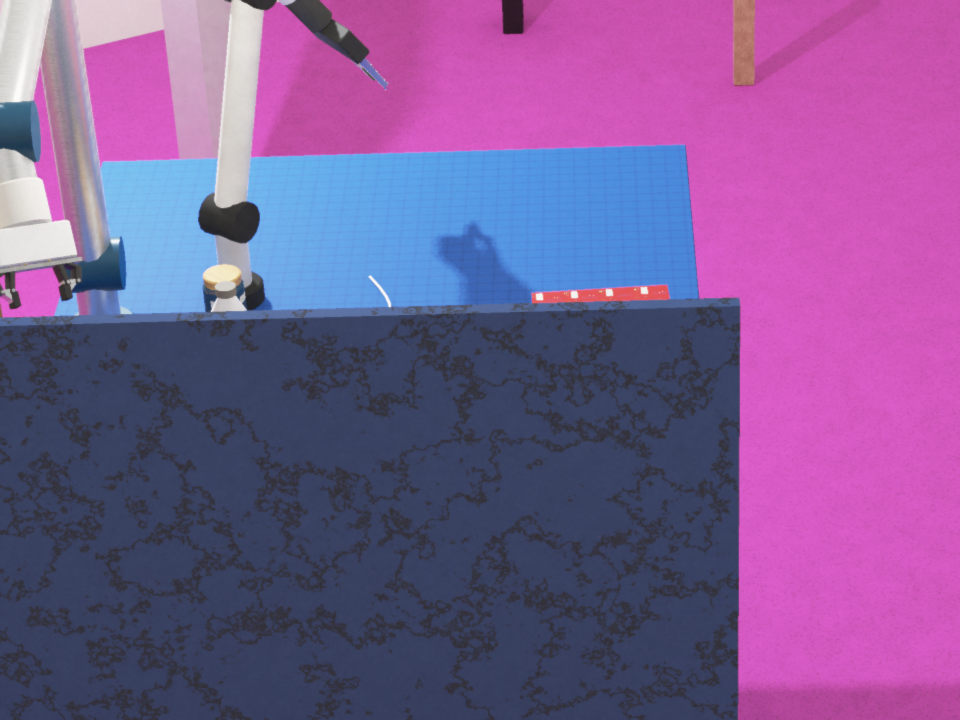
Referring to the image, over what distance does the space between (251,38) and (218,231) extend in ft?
0.994

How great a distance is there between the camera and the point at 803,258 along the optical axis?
605.6 cm

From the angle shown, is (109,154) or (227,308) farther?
(109,154)

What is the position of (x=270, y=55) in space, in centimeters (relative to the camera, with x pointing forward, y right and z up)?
(712.1, -56.1, 81.6)

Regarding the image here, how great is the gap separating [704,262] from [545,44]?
1255mm

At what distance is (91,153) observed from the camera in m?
3.860

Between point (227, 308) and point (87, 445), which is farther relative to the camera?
point (227, 308)

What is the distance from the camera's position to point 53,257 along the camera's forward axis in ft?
11.356

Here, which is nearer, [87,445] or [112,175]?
[87,445]

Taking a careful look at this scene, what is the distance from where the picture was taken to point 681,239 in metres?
4.247

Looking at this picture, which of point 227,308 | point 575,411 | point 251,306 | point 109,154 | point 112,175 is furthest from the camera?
point 109,154

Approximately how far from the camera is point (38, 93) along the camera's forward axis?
275.07 inches

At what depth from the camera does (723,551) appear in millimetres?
3264

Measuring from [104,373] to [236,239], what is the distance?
91.3cm

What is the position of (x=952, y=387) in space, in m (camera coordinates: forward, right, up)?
(5.564, 0.990, -0.058)

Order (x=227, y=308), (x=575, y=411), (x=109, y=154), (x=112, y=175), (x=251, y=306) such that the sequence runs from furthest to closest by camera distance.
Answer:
(x=109, y=154) → (x=112, y=175) → (x=251, y=306) → (x=227, y=308) → (x=575, y=411)

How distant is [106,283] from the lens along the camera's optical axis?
13.006 feet

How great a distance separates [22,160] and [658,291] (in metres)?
1.032

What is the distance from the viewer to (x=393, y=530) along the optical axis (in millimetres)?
3260

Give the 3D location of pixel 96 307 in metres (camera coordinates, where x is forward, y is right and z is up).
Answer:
(3.993, -0.576, 0.079)

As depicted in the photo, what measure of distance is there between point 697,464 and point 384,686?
0.518 m

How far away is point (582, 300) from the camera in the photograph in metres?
3.986

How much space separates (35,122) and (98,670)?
2.363ft
